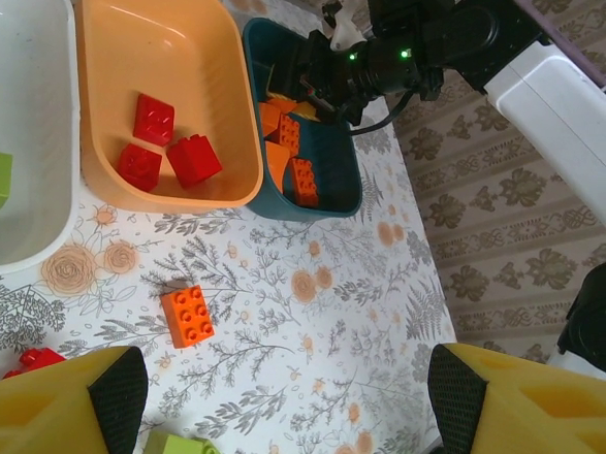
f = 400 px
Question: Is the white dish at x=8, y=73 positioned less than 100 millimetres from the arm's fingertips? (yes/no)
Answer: no

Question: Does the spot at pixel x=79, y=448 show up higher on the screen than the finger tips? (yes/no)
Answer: no

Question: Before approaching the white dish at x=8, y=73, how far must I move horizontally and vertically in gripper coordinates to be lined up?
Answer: left by 220 millimetres, then up by 36 millimetres

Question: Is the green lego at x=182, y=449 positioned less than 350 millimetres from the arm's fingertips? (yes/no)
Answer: yes

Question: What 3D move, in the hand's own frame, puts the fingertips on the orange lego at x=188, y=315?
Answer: left by 81 millimetres, then down by 156 millimetres, then forward by 206 millimetres

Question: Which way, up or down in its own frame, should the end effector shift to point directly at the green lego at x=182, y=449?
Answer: down

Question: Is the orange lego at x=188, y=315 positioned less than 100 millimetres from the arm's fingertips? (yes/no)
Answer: no

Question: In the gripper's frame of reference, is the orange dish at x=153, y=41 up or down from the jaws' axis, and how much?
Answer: up by 54 millimetres

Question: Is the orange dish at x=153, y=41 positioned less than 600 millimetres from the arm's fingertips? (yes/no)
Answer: yes

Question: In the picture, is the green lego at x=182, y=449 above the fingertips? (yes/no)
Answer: no

